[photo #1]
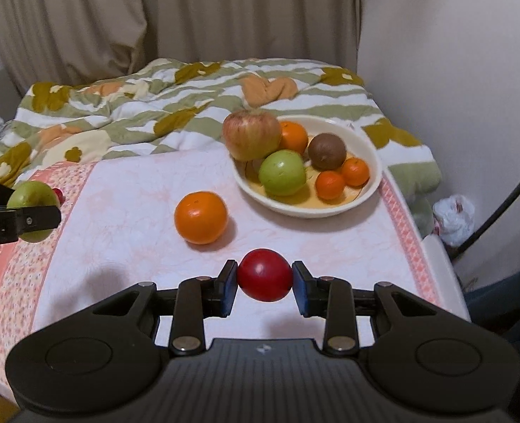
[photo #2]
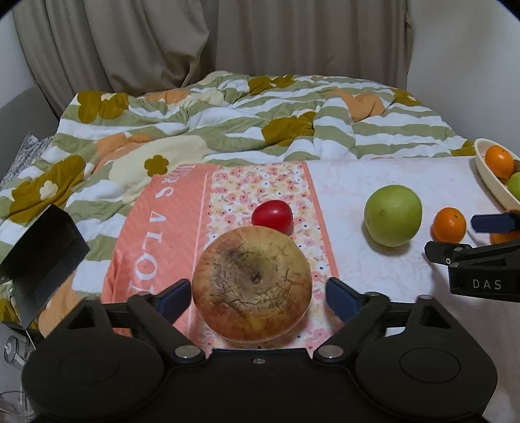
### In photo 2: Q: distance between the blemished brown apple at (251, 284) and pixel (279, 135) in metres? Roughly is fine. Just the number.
0.60

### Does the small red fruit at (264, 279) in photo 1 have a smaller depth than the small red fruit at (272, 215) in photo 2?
yes

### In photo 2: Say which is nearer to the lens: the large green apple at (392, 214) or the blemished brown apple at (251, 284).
blemished brown apple

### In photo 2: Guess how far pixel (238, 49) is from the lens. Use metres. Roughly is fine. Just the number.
1.03

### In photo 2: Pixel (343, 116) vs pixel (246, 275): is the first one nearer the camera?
no

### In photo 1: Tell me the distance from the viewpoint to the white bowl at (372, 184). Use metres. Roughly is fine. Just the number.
0.30

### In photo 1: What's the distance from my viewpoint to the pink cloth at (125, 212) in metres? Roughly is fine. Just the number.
0.33

